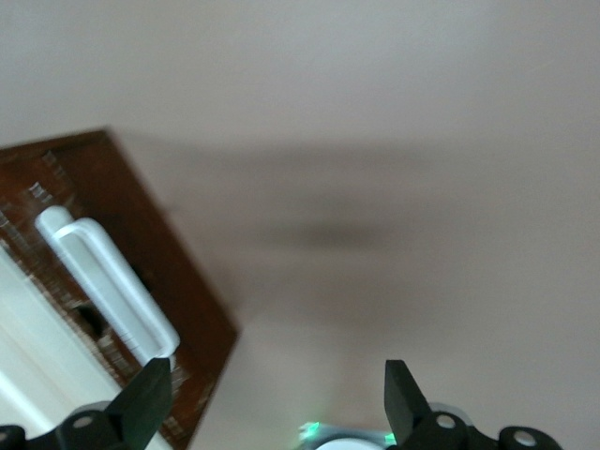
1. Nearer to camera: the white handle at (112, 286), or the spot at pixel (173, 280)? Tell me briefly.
The white handle at (112, 286) is closer.
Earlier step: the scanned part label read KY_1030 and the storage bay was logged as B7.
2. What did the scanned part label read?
KY_1030
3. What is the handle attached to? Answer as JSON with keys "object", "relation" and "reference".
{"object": "handle", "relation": "on", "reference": "dark brown wood-look surface"}
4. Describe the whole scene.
A tilted, slightly blurry view shows a dark brown wood-look object with a pale handle at the left, against a plain light background with a soft shadow. Black gripper parts show at the bottom edge, with a bright round white shape and green glows between them.
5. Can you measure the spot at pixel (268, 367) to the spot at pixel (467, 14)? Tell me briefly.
That's roughly 56.0 centimeters.
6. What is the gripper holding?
Nothing clearly visible
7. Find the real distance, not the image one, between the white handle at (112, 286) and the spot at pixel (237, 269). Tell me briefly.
Looks like 19.2 centimeters.
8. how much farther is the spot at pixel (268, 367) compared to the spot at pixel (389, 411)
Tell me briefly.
The spot at pixel (268, 367) is farther by 47.2 centimeters.
